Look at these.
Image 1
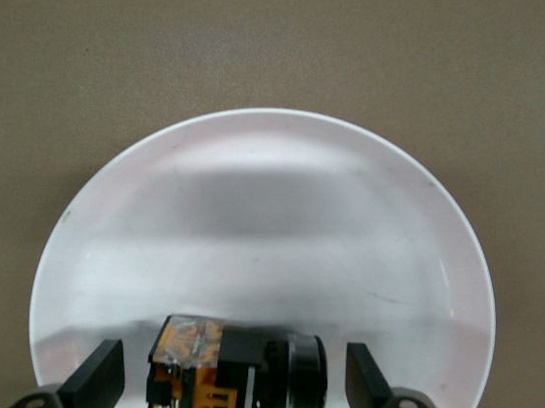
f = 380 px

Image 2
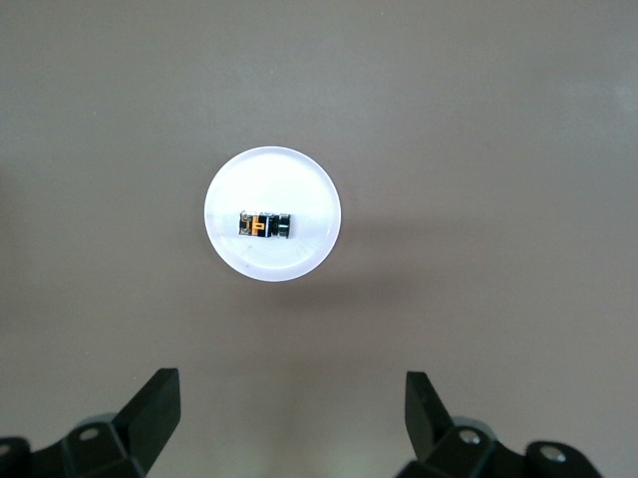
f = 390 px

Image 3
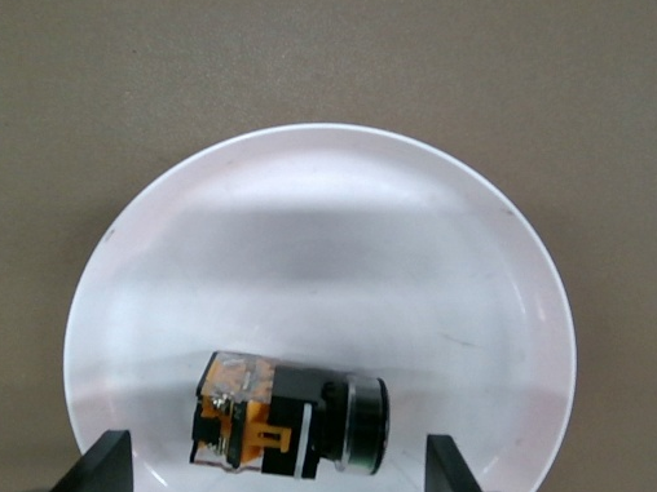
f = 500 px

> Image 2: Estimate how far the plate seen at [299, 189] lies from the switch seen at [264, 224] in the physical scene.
roughly 0.071 meters
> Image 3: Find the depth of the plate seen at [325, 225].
roughly 0.186 meters
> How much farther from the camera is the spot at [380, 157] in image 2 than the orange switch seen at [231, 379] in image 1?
0.398 meters
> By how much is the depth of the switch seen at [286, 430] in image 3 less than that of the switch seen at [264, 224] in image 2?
0.347 meters
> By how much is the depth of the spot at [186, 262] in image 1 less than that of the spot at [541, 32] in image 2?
0.346 meters
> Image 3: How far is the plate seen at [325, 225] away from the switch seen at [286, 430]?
roughly 0.074 meters
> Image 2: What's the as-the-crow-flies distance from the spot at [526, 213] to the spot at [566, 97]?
roughly 0.165 meters
